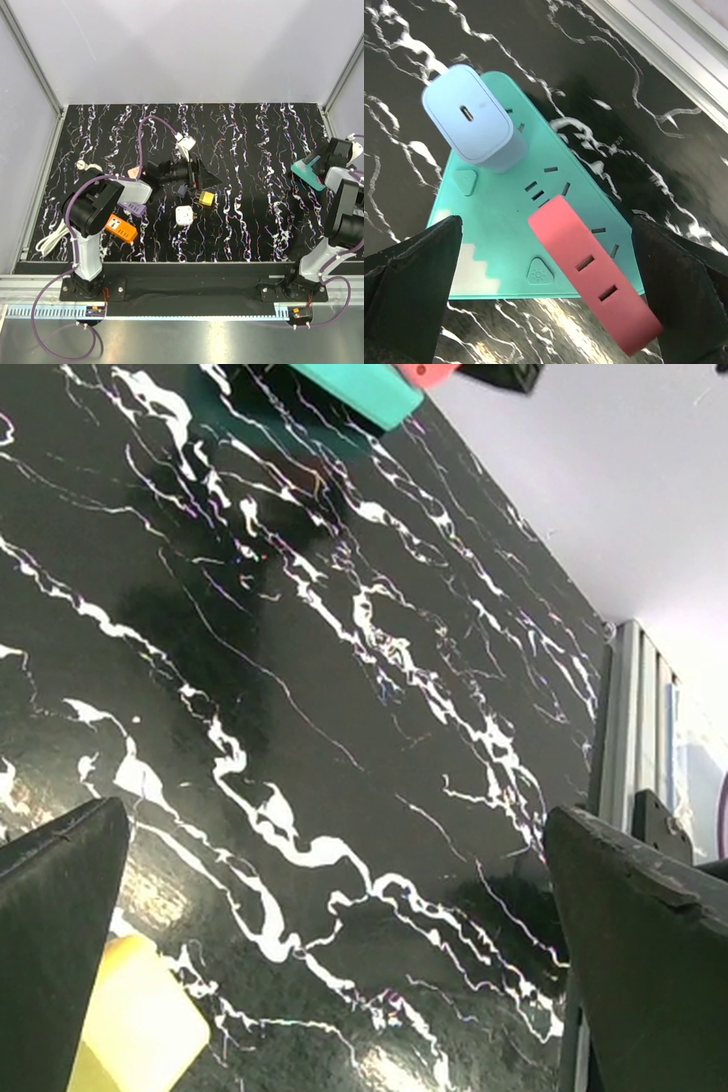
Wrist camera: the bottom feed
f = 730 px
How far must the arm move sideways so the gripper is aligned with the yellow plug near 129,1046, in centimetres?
5.5 centimetres to the left
